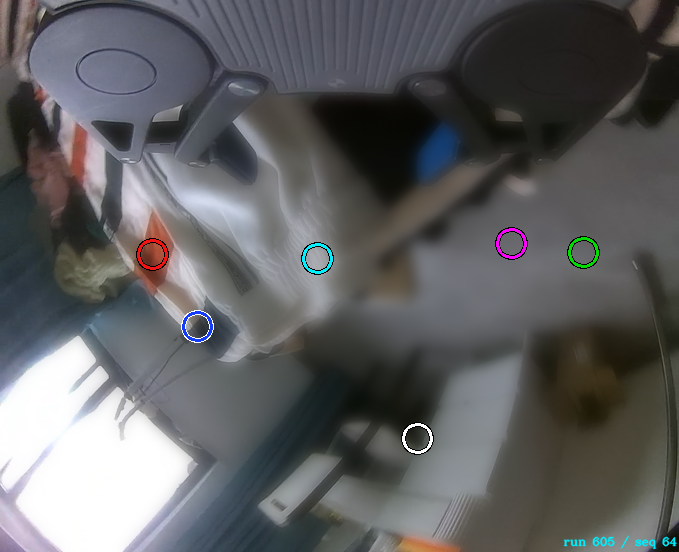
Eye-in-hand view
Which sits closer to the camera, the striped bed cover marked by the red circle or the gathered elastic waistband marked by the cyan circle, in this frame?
The closer one is the gathered elastic waistband.

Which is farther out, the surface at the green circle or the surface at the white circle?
The surface at the white circle sits farther back.

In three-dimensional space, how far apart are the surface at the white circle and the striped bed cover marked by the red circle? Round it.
Roughly 117 cm in a straight line.

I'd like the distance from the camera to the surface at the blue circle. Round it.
Estimated at 63 cm.

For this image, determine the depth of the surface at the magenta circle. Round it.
Roughly 87 cm from the viewpoint.

